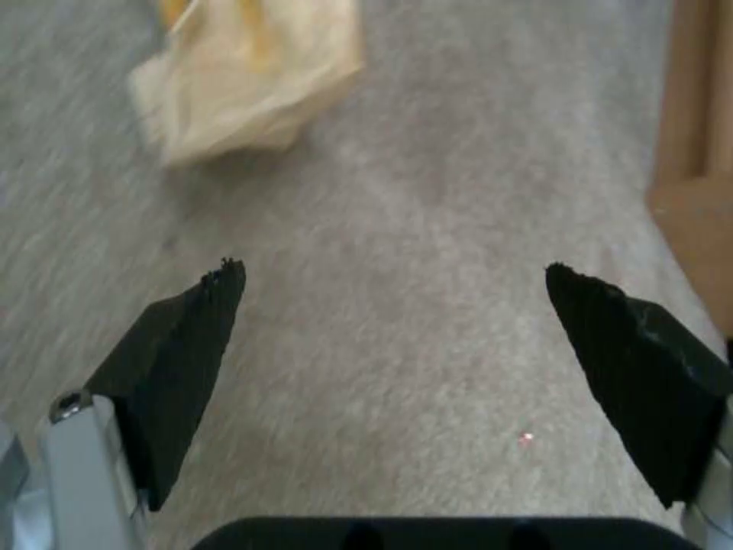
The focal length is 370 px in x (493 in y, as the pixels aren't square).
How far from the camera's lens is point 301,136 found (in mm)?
205

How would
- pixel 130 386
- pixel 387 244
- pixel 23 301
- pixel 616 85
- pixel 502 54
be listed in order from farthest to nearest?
pixel 616 85 → pixel 502 54 → pixel 387 244 → pixel 23 301 → pixel 130 386

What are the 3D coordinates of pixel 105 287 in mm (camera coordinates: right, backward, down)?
(-107, -152, 3)

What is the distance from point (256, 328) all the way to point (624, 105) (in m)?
0.47

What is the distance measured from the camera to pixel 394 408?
0.758ft

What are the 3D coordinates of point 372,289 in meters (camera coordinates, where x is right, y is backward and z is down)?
(0.003, -0.226, 0.006)

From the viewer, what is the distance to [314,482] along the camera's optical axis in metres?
0.20

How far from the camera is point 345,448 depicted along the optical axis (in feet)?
0.69

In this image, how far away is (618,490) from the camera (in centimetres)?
38.5

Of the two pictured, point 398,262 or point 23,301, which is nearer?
point 23,301

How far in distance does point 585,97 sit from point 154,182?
1.324ft

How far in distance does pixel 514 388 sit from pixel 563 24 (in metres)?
0.27

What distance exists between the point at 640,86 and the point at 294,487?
532mm

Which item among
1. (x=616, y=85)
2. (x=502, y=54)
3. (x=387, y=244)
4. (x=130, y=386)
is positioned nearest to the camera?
(x=130, y=386)

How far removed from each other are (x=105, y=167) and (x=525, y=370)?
299mm

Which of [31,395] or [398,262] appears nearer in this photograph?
[31,395]

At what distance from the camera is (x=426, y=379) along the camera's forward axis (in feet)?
0.81

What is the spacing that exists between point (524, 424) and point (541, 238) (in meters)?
0.12

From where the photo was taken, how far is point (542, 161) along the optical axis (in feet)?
1.10

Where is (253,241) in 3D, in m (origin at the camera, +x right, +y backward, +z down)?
(-0.057, -0.187, -0.013)

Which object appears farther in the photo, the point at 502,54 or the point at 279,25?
the point at 502,54

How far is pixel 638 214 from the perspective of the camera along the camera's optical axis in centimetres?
44.4

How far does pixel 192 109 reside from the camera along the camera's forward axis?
5.13 inches
